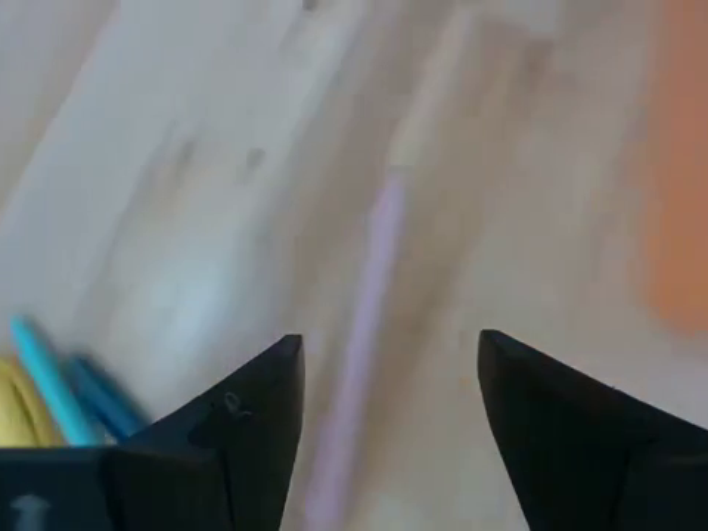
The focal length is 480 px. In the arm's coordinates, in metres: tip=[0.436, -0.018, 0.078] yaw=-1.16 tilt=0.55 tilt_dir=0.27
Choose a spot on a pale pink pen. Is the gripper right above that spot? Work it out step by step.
Pale pink pen: pixel (329, 491)
Where the gripper would land: (355, 356)
Error right in the image ≈ -0.009 m
Error up in the image ≈ -0.049 m
Image right, in the arm's axes = (cos(yaw), sin(yaw)) = (cos(-1.16), sin(-1.16)) = (0.399, -0.917)
Image up, in the arm's axes = (-sin(yaw), cos(yaw)) = (0.917, 0.399)
Move = error right · image right + error up · image up = -0.009 · (0.399, -0.917) + (-0.049) · (0.917, 0.399) = (-0.049, -0.011) m
New position = tip + move = (0.436, -0.018) + (-0.049, -0.011) = (0.387, -0.029) m
Length of the move = √((-0.049)² + (-0.011)²) = 0.050 m
Lined up (within 0.02 m)? 0.050 ≥ 0.02, so no
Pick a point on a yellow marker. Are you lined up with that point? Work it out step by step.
Yellow marker: pixel (14, 413)
Where the gripper would land: (355, 356)
Error right in the image ≈ -0.125 m
Error up in the image ≈ -0.021 m
Image right, in the arm's axes = (cos(yaw), sin(yaw)) = (cos(-1.16), sin(-1.16)) = (0.399, -0.917)
Image up, in the arm's axes = (-sin(yaw), cos(yaw)) = (0.917, 0.399)
Move = error right · image right + error up · image up = -0.125 · (0.399, -0.917) + (-0.021) · (0.917, 0.399) = (-0.069, 0.106) m
New position = tip + move = (0.436, -0.018) + (-0.069, 0.106) = (0.367, 0.088) m
Length of the move = √((-0.069)² + 0.106²) = 0.126 m
Lined up (within 0.02 m)? 0.126 ≥ 0.02, so no
